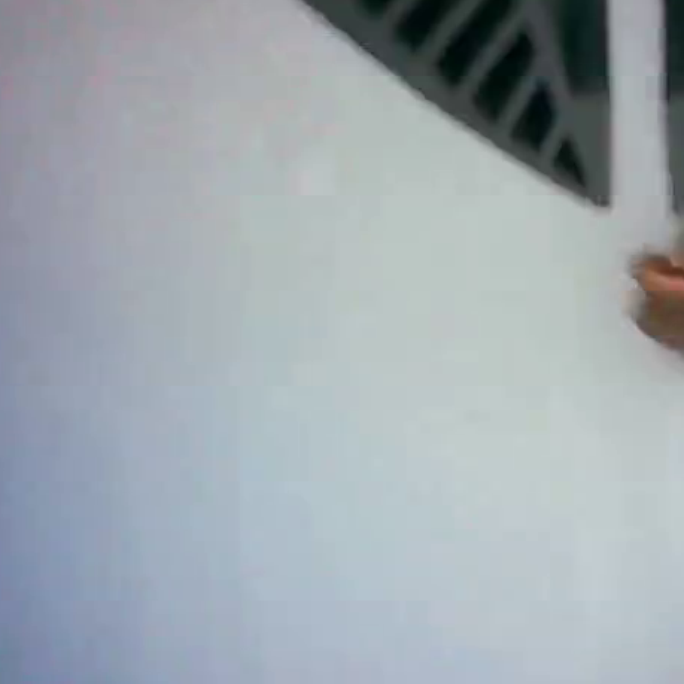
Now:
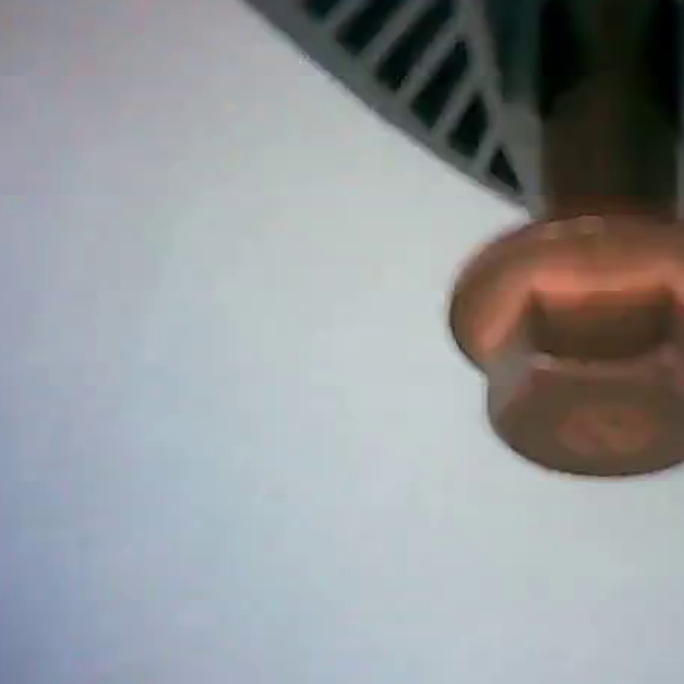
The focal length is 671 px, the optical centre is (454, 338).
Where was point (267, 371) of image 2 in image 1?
[187, 654]
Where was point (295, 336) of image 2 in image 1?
[205, 612]
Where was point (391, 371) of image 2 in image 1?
[322, 632]
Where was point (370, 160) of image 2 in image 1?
[225, 404]
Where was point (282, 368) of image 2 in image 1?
[203, 648]
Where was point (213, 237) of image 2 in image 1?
[70, 520]
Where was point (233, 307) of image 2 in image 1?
[123, 594]
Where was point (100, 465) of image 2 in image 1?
out of view
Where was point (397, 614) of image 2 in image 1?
out of view
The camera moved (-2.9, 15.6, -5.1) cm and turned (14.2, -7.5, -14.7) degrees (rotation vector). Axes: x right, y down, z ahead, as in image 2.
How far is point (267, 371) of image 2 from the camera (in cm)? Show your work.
Match in image 1: (187, 654)
Lens distortion: small
Without the rotation = (187, 654) rotated by (-14.2, 7.5, 14.7) degrees = (154, 781)
Parallax in y = 781 − 371 = 410 px
Pixels from centre = 781 − 338 = 443 px
Depth = (focal length × move down − pixels from centre × move ahead) / parallax = (671 × 15.6 − 443 × (-5.1)) / 410 = (10467.6 − (-2259.3)) / 410 = 12726.9 / 410 = 31.0 cm
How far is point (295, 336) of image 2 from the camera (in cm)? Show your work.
Match in image 1: (205, 612)
Lens distortion: small
Without the rotation = (205, 612) rotated by (-14.2, 7.5, 14.7) degrees = (188, 739)
Parallax in y = 739 − 336 = 403 px
Pixels from centre = 739 − 338 = 401 px
Depth = (focal length × move down − pixels from centre × move ahead) / parallax = (671 × 15.6 − 401 × (-5.1)) / 403 = (10467.6 − (-2045.1)) / 403 = 12512.7 / 403 = 31.0 cm
